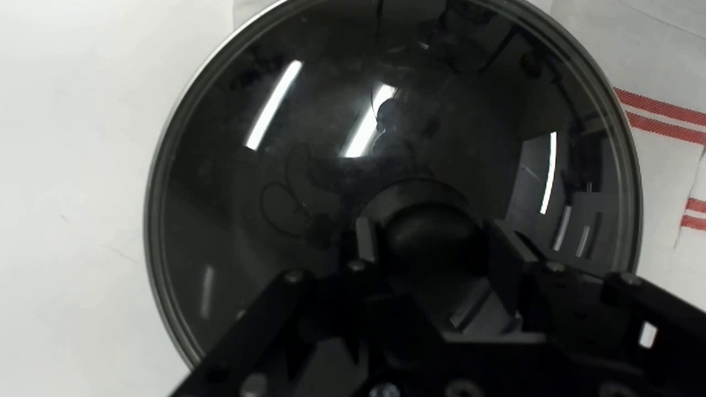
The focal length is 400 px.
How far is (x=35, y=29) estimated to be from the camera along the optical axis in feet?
0.940

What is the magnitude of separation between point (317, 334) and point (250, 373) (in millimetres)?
35

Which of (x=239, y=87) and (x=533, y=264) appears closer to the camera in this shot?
(x=533, y=264)

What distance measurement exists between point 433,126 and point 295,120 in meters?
0.077

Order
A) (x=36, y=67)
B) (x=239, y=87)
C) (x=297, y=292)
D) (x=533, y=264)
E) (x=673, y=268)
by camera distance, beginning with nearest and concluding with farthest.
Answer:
1. (x=297, y=292)
2. (x=533, y=264)
3. (x=239, y=87)
4. (x=36, y=67)
5. (x=673, y=268)

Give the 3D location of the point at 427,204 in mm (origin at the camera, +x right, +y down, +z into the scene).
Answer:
(29, 2, 164)

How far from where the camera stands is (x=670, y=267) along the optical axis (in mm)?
339

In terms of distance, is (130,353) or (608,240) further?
(130,353)

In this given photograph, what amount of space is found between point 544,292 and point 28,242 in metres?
0.352

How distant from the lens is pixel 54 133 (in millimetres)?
296

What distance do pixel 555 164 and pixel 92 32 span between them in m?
0.323

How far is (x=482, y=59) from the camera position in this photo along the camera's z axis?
0.717 ft

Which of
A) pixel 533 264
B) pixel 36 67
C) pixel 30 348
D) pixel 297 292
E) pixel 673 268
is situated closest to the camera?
pixel 297 292

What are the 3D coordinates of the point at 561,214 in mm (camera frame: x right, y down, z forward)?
(118, 8, 230)

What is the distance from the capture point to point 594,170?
21.7 centimetres

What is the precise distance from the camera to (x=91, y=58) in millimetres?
291

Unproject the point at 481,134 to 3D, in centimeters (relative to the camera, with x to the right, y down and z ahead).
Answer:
(7.3, -3.8, 23.2)

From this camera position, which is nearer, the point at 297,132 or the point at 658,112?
the point at 297,132

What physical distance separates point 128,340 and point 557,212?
321 millimetres

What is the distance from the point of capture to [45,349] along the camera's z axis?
1.023ft

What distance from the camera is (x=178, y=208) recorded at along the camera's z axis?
0.219 meters

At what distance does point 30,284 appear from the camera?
306mm

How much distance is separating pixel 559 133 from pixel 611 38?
0.479 feet
